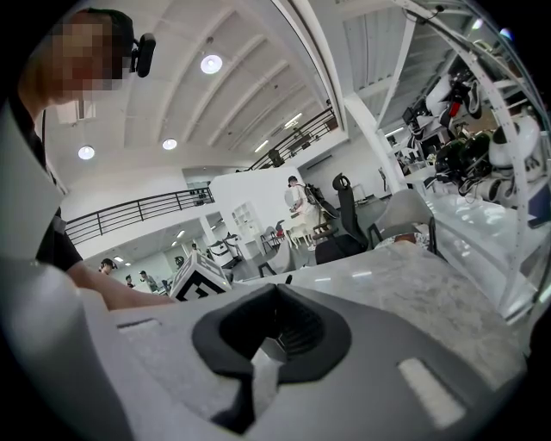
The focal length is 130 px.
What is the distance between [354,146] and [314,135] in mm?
1668

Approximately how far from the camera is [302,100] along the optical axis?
5546 mm

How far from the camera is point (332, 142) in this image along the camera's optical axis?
400.9 centimetres

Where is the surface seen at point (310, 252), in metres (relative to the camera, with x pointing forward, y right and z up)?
(2.816, 0.784, -0.730)

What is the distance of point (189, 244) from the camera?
6919 millimetres

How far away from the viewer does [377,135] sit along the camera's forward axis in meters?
1.579

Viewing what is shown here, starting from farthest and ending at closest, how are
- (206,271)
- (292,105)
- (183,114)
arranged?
(292,105) > (183,114) > (206,271)

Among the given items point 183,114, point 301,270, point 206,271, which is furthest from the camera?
point 183,114

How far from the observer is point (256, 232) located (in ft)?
15.417

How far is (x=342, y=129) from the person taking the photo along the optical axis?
360.7 centimetres

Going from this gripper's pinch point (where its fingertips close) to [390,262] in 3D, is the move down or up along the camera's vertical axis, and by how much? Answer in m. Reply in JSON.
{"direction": "down", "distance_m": 0.095}

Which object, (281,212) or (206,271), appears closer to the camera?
(206,271)

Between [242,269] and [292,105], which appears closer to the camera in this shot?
[242,269]

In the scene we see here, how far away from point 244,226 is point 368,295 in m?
4.987

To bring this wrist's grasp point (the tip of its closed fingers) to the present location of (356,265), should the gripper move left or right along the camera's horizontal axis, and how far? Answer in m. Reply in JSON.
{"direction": "right", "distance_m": 0.336}

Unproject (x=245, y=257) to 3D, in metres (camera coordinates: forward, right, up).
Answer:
(4.814, -1.138, -1.447)

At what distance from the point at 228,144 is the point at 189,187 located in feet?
11.655

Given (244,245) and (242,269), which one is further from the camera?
(244,245)

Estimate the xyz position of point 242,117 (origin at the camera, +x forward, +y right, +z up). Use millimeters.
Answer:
(5462, -1672, 5200)

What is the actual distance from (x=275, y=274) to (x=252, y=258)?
3.399 m

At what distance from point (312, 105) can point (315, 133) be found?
11.400ft

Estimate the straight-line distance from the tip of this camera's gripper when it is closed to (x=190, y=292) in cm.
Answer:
12.1

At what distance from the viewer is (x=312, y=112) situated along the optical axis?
20.449ft

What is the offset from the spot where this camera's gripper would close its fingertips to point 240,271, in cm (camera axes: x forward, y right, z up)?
(367.4, -106.6, -153.4)

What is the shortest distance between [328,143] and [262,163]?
10.834ft

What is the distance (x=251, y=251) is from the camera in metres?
4.766

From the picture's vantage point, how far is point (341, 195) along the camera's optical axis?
135.3cm
